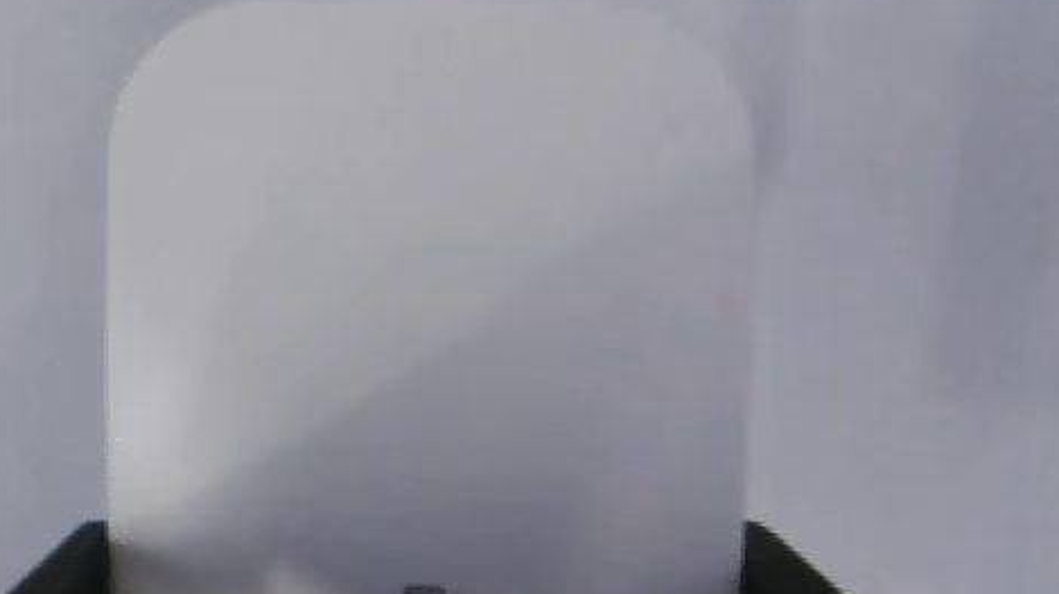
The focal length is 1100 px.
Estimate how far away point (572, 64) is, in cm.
10.1
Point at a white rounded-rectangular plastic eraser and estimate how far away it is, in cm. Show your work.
Position in the image: (430, 278)
Opposite edges: (109, 473), (741, 473)
Size in the image = 741 - 109 = 632 px
True size ~ 5.9 cm
Depth = focal length * true size / size in the image = 1100 * 5.9 / 632 = 10.3 cm
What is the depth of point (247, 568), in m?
0.105
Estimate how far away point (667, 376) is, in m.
0.102
